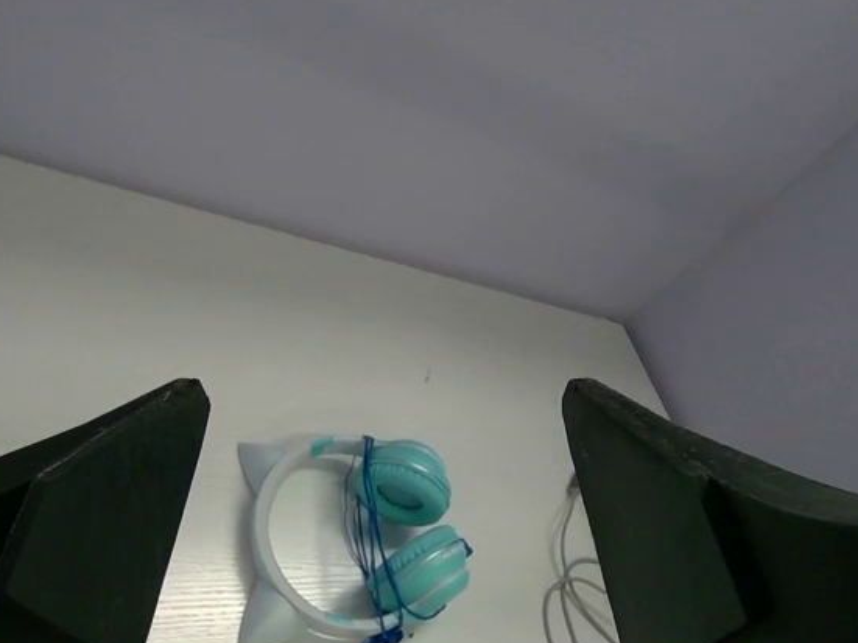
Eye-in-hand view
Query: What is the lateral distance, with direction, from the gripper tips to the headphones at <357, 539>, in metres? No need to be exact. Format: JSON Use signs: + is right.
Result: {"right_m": -0.04}
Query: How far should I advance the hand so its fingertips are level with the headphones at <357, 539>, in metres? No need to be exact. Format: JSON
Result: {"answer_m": 0.11}
